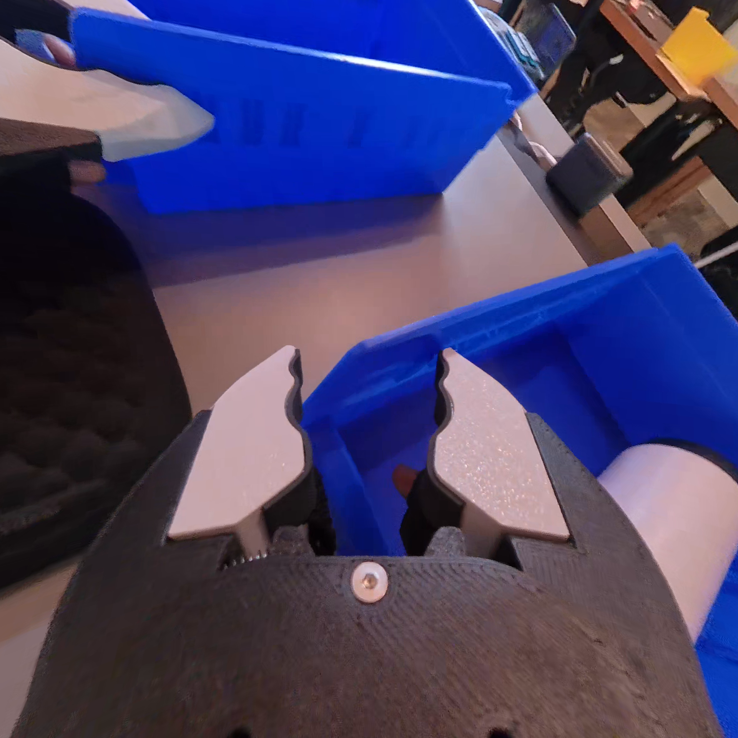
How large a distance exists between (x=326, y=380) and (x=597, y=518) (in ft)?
0.284

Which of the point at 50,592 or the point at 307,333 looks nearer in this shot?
the point at 50,592

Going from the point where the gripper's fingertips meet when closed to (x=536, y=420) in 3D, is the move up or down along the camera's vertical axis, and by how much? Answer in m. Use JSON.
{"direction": "down", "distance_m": 0.023}

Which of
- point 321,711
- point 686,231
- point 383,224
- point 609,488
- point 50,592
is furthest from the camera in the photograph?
point 686,231

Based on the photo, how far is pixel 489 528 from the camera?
0.206ft

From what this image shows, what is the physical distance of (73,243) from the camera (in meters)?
0.158

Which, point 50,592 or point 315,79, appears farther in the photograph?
point 315,79

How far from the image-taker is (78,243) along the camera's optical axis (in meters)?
0.159

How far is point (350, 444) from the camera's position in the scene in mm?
188

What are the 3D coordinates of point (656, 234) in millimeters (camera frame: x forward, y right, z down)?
(2310, 2144, -1005)

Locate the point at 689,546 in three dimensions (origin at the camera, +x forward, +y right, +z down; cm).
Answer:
(16.6, 17.2, 9.5)

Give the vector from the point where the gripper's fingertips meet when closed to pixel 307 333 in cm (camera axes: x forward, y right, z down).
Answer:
(6.2, -3.9, -1.5)

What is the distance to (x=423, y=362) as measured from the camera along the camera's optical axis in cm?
15.1

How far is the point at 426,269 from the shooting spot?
0.271 m

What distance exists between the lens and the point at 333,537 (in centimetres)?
16.1

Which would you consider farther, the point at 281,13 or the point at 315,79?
the point at 281,13

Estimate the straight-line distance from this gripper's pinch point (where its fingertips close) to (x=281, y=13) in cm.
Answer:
34.9

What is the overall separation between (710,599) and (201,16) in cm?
53.0

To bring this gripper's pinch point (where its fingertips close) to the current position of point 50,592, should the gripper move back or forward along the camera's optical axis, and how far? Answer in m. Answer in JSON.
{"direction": "back", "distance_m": 0.021}

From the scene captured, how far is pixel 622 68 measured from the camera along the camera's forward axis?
1202 millimetres

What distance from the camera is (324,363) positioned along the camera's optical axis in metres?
0.204

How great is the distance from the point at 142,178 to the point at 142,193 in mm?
11

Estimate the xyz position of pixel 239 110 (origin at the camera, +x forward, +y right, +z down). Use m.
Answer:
(0.156, -0.065, -0.131)

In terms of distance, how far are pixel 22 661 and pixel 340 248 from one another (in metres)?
0.263

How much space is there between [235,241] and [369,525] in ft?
0.643

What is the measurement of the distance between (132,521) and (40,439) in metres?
0.106

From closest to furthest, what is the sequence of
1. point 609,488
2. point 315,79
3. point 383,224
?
point 315,79
point 609,488
point 383,224
